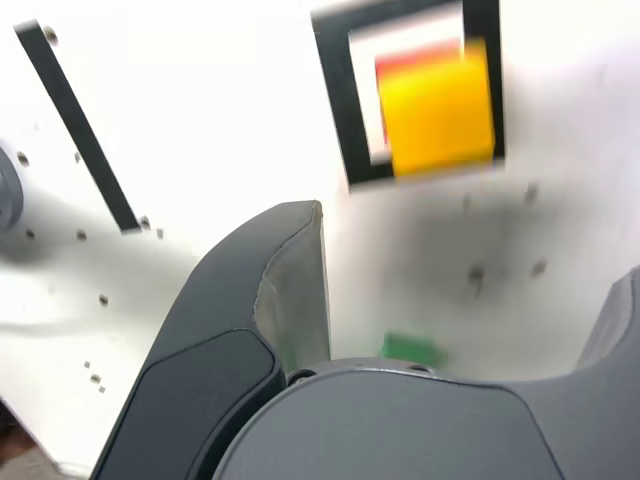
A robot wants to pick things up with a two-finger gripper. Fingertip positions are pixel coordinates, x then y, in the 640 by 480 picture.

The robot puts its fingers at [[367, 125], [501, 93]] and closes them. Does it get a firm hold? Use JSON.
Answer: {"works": true}

